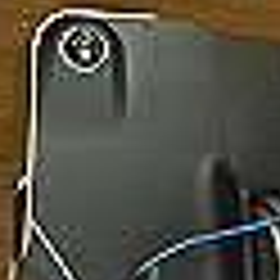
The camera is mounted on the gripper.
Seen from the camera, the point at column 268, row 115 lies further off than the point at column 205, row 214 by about 11 cm.
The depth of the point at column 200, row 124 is 51 cm.
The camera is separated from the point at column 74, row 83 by 48 cm.
